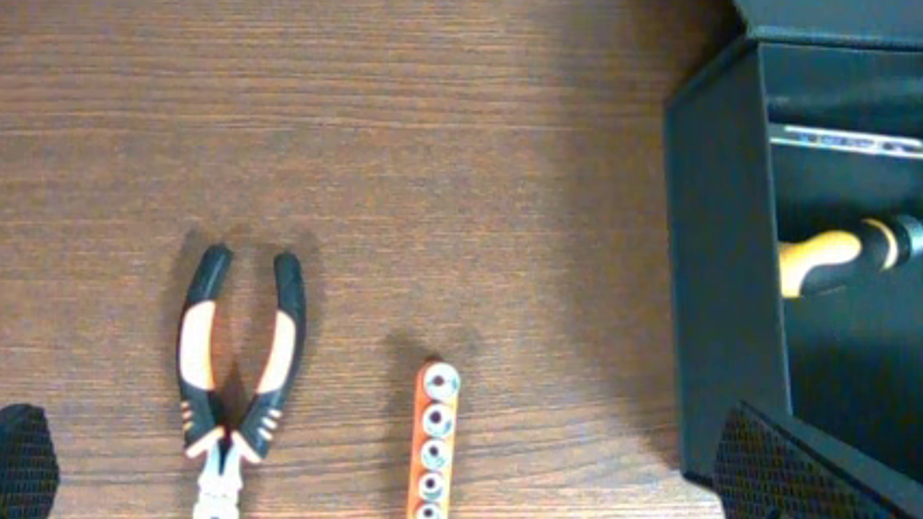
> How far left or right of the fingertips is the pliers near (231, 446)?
Left by 68 millimeters
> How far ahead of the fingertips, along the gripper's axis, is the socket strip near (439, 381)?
Roughly 170 millimeters
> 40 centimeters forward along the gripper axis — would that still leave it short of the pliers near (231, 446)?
No
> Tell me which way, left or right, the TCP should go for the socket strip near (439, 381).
Right
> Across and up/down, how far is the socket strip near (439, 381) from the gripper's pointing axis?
Right by 22 millimeters; down by 139 millimeters
